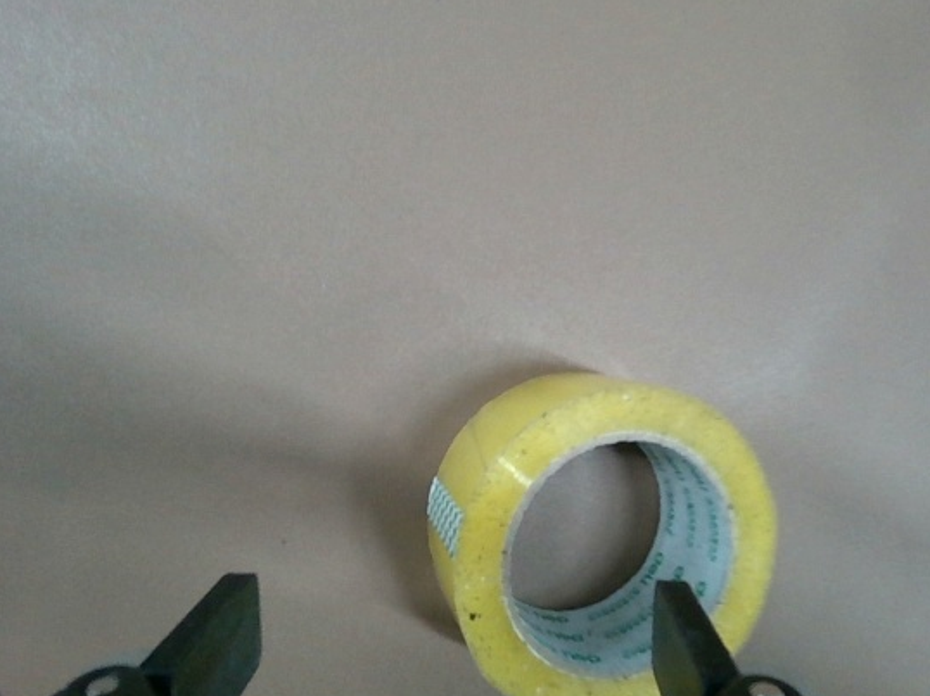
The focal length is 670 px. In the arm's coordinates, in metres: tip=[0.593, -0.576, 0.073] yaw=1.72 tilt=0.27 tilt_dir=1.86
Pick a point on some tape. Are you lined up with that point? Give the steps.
Tape: at (512, 512)
Where the gripper would land: (414, 528)
Error right in the picture: about 0.023 m
Error up in the picture: about 0.017 m
Picture right, in the arm's axes = (cos(yaw), sin(yaw)) = (cos(1.72), sin(1.72)) = (-0.149, 0.989)
Picture up, in the arm's axes = (-sin(yaw), cos(yaw)) = (-0.989, -0.149)
Move = error right * picture right + error up * picture up = 0.023 * (-0.149, 0.989) + 0.017 * (-0.989, -0.149) = (-0.020, 0.020) m
Goal = tip + move = (0.593, -0.576) + (-0.020, 0.020) = (0.573, -0.556) m
Distance to move = sqrt((-0.020)^2 + 0.020^2) = 0.028 m
Lined up (within 0.02 m)? 0.028 >= 0.02, so no
